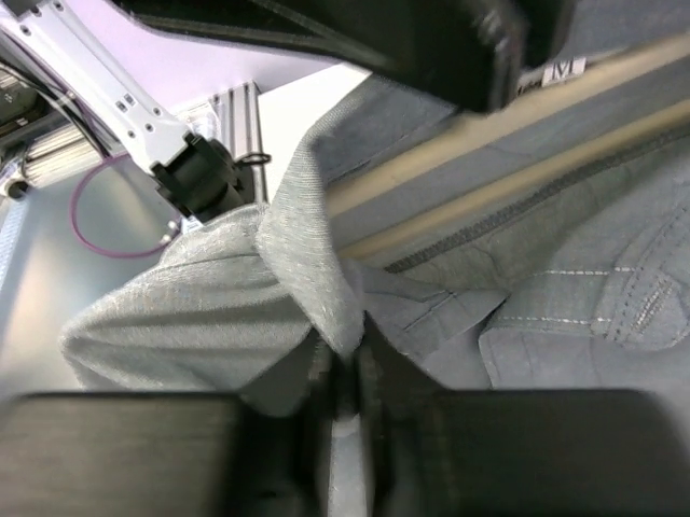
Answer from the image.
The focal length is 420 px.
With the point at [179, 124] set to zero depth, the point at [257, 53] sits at twenty-seven centimetres.
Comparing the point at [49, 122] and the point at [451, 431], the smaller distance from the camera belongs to the point at [451, 431].
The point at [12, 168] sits eighty-four centimetres from the camera.
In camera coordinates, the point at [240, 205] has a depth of fifty-five centimetres.
